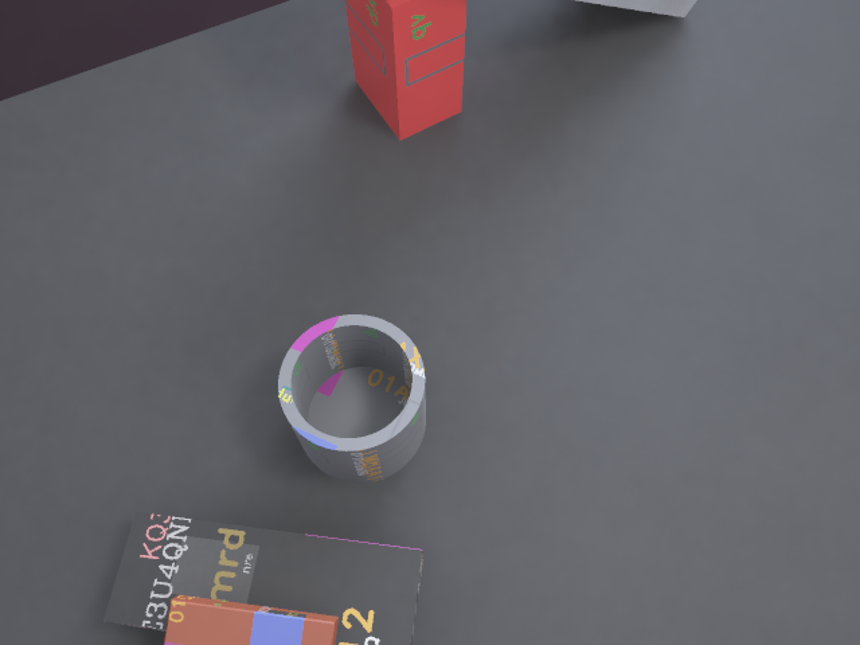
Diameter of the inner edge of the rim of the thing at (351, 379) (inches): 1.7in
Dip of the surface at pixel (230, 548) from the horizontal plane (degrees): 0 degrees
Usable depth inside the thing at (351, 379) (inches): 1.5in
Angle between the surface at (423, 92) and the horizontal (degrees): 90 degrees
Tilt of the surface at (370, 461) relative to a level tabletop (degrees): 90 degrees
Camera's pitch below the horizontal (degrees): 64 degrees
